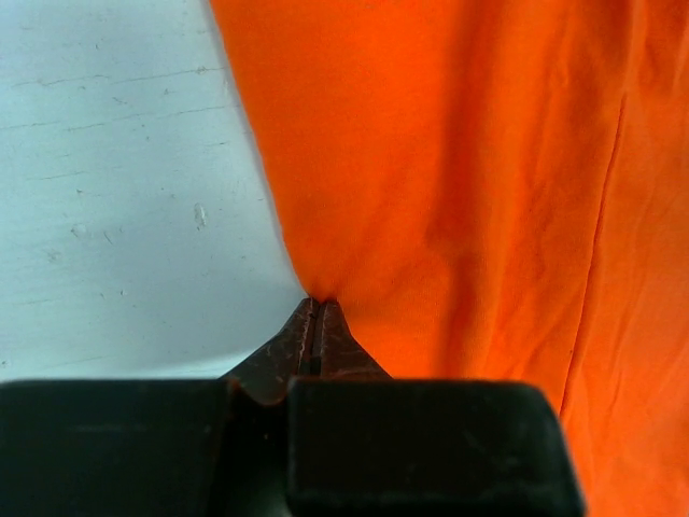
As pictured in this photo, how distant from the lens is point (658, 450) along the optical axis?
22.1 centimetres

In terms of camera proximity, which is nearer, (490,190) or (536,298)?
(490,190)

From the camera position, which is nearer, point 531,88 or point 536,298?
point 531,88

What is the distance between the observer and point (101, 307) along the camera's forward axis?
136 millimetres

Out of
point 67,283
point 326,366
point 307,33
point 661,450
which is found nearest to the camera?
point 326,366

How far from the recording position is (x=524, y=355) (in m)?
0.17

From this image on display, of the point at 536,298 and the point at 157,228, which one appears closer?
the point at 157,228

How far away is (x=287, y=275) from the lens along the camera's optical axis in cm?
14.3

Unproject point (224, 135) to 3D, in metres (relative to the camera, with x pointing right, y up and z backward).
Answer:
(-0.032, 0.036, -0.119)

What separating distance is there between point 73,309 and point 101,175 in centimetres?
4.7

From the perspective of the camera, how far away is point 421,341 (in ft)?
0.52

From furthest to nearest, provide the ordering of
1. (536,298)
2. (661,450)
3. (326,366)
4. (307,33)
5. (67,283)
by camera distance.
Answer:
(661,450)
(536,298)
(67,283)
(307,33)
(326,366)

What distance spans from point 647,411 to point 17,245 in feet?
0.88

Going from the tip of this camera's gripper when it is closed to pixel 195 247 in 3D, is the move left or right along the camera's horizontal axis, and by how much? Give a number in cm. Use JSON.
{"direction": "left", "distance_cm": 3.9}

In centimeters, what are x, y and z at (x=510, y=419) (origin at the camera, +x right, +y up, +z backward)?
(1.3, -1.2, -3.2)

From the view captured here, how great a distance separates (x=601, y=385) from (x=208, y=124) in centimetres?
19.3

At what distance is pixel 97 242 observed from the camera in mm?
126

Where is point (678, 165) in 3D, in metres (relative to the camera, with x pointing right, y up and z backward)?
(0.122, 0.035, -0.149)

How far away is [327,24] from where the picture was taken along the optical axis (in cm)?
10.9

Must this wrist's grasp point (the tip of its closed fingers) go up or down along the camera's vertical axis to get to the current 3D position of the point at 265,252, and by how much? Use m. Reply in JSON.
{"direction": "up", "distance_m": 0.020}

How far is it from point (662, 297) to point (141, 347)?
0.21 metres

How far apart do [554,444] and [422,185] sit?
0.11 metres

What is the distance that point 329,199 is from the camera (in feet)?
0.43

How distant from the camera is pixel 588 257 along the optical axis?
0.510 ft

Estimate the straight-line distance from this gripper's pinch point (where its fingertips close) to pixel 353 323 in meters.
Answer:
0.01

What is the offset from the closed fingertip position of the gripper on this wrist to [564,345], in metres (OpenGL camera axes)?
(0.098, -0.017, -0.020)
